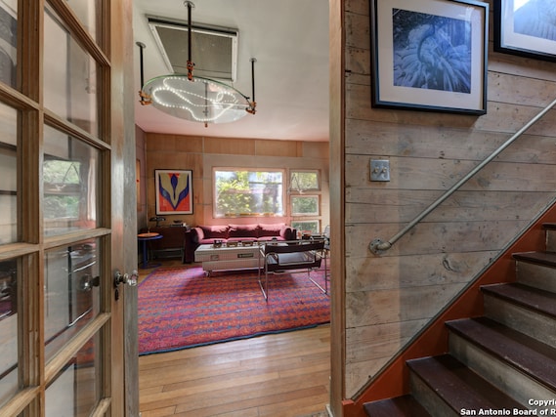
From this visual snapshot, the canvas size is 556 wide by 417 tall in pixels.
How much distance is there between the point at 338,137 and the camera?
1212 mm

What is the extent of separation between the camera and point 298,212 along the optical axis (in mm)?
5994

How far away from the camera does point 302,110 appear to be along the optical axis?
3999 mm

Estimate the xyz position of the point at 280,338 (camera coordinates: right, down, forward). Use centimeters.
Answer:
(3, 120, 210)

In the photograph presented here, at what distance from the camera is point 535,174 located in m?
1.41

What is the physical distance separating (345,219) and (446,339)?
3.05ft

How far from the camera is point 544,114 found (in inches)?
54.6

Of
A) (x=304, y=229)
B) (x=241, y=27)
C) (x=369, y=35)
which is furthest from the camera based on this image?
(x=304, y=229)

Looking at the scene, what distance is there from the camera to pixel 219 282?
11.6 ft

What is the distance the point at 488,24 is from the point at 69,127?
2104mm

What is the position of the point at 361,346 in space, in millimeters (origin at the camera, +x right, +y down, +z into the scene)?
(451, 746, 1224)

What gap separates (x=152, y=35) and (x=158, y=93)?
50 cm

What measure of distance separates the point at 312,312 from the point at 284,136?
4.21 m

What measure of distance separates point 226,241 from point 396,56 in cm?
398

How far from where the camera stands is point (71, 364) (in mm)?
691

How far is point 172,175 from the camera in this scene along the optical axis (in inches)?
207

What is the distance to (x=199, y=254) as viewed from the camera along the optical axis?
11.7 feet

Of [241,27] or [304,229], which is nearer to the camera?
[241,27]

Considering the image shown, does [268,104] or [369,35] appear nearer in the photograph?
[369,35]

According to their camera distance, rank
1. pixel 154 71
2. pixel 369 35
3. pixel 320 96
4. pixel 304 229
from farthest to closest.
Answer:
1. pixel 304 229
2. pixel 320 96
3. pixel 154 71
4. pixel 369 35

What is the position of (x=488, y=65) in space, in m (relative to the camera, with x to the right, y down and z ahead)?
(1.26, -0.86, 1.35)

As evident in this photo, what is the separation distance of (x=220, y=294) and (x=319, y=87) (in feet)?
10.4

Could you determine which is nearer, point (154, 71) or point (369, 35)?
point (369, 35)
